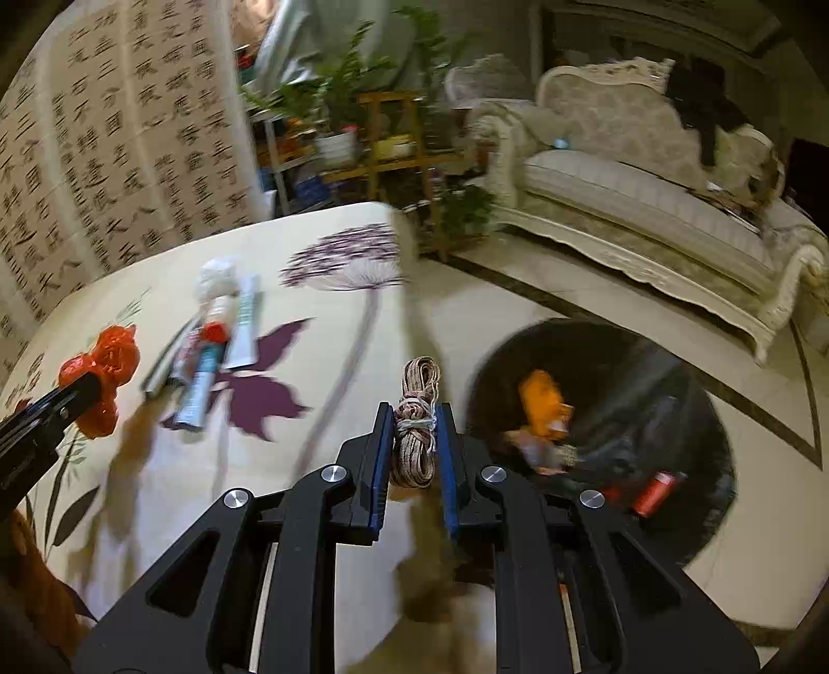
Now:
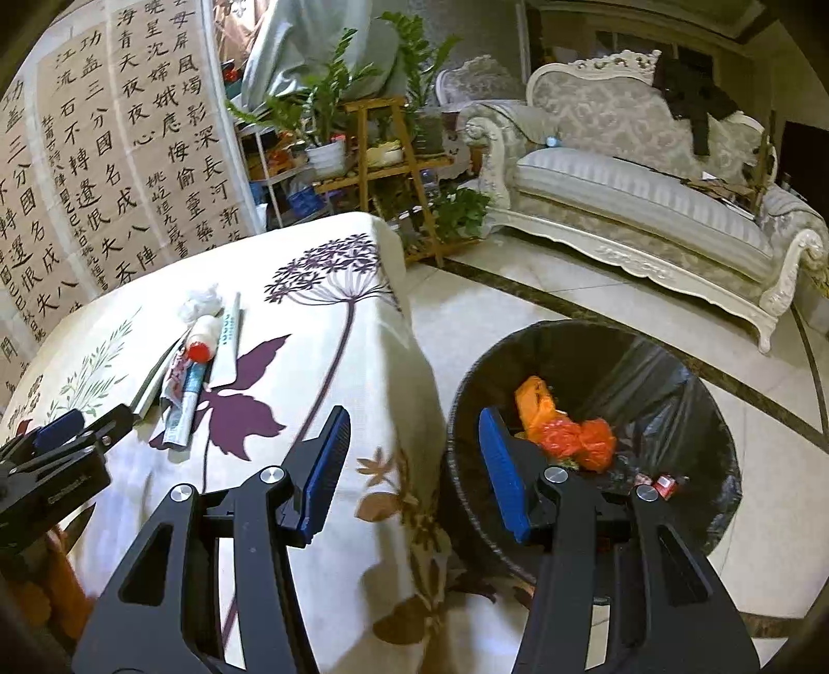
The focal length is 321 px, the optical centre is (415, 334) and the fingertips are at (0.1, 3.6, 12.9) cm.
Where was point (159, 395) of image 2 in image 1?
[171, 375]
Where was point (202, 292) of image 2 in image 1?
[219, 272]
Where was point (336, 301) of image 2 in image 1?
[356, 288]
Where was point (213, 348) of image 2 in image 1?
[230, 329]
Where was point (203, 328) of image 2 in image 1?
[220, 308]
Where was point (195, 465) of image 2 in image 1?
[211, 447]
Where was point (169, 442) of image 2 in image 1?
[183, 422]
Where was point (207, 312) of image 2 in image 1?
[224, 293]
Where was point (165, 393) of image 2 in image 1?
[177, 373]
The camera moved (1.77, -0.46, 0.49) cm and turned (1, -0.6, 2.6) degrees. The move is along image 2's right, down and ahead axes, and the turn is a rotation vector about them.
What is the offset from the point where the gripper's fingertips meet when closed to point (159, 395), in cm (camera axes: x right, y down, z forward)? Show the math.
Match in image 1: (171, 375)
Lens distortion: too large to triangulate
Depth ≈ 18.5 cm
Right of the camera ≈ -19.8 cm
Down from the camera ≈ 4.6 cm
Offset = (right, down, depth) - fingertips = (-19.8, 4.6, 18.5) - (0.1, 3.6, 12.9) = (-19.9, 1.0, 5.6) cm
Between the fingers? no
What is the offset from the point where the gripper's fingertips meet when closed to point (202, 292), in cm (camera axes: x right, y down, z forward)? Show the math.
Match in image 1: (219, 272)
Lens distortion: too large to triangulate
Depth ≈ 23.8 cm
Right of the camera ≈ -19.1 cm
Down from the camera ≈ -3.8 cm
Offset = (right, down, depth) - fingertips = (-19.1, -3.8, 23.8) - (0.1, 3.6, 12.9) = (-19.2, -7.4, 10.9) cm
Between the fingers? no
